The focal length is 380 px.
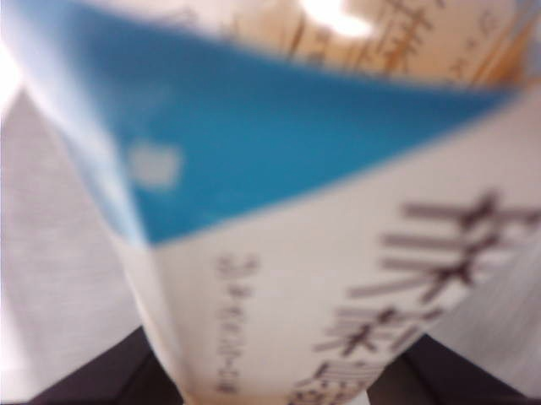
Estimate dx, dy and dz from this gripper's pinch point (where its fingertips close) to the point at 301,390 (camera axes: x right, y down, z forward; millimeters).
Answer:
(4, 11, -41)

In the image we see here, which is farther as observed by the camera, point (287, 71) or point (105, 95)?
point (105, 95)

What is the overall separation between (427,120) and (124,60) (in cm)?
9.2

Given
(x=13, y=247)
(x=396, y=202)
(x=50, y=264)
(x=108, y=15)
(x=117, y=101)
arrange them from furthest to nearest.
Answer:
(x=13, y=247) > (x=50, y=264) > (x=108, y=15) > (x=117, y=101) > (x=396, y=202)

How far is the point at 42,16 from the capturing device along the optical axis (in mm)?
144

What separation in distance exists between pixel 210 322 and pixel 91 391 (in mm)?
28

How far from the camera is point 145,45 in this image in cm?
12.2

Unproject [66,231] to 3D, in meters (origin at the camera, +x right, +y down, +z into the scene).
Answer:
(-0.250, 0.034, 0.458)

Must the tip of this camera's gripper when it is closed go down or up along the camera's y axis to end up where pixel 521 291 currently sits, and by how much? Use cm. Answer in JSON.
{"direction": "down", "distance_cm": 2.0}

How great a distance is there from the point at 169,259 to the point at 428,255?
0.190 feet

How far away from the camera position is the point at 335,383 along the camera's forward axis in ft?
0.28

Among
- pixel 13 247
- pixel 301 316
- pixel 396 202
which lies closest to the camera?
pixel 301 316

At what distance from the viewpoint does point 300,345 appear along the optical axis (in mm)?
64

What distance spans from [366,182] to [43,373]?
0.52m

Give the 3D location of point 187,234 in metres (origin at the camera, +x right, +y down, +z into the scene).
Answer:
(-0.020, 0.007, 0.085)

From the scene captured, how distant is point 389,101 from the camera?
9.7 centimetres

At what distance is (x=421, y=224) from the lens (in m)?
0.09

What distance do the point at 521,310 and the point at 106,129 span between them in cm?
22.7

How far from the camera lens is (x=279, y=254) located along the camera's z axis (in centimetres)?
7.2

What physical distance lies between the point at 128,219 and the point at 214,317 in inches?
1.90

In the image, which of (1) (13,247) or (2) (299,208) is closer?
(2) (299,208)

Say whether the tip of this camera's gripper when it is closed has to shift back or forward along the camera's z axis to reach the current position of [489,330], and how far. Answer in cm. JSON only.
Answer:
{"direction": "forward", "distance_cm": 9.8}

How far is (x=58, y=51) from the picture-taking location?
0.14m

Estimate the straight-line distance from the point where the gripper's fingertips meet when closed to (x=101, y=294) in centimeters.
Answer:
34.7

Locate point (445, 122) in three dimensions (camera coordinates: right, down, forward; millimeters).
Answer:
(44, -21, 100)

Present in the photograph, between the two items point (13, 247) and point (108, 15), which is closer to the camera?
point (108, 15)

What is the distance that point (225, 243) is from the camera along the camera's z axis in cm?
7.9
